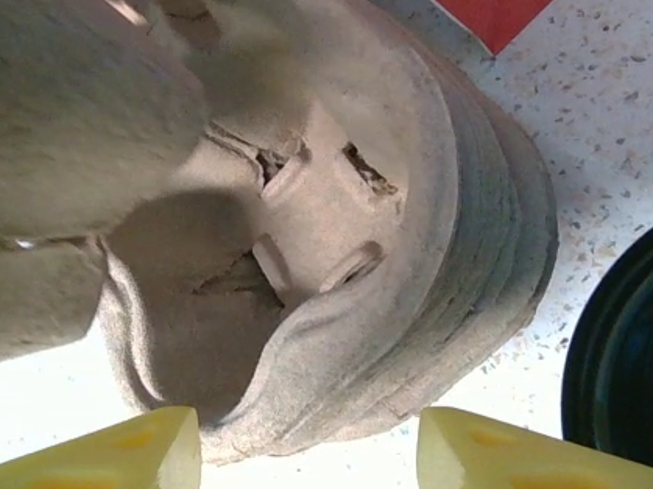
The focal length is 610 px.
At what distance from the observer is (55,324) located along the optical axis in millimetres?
73

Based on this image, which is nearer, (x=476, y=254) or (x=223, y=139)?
(x=476, y=254)

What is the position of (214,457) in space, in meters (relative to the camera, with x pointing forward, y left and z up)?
(0.124, 0.023, -0.043)

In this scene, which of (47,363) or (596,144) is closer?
(596,144)

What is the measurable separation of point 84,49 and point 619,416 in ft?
0.373

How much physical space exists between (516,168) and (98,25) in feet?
0.304

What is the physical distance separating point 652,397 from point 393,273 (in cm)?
6.2

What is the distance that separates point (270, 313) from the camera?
0.170 meters

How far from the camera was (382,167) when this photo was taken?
145 millimetres

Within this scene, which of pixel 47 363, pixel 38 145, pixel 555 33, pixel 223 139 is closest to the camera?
pixel 38 145

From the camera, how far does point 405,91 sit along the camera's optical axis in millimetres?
108

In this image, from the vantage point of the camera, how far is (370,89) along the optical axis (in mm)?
117

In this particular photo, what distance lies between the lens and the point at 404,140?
0.109 metres

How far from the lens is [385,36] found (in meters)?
0.114

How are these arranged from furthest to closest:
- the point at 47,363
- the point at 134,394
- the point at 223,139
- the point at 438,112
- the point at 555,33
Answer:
the point at 47,363, the point at 555,33, the point at 223,139, the point at 134,394, the point at 438,112

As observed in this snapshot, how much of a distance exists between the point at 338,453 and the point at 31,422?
215 mm

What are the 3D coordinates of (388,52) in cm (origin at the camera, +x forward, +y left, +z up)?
(11.2, -1.2, 3.6)

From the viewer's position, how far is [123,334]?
0.490 feet

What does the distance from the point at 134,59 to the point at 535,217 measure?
3.89 inches

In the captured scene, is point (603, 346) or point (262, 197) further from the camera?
point (262, 197)

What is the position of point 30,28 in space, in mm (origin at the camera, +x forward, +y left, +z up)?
(55, 28, 20)

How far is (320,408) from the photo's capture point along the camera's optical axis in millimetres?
114

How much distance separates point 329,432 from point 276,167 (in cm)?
8.0
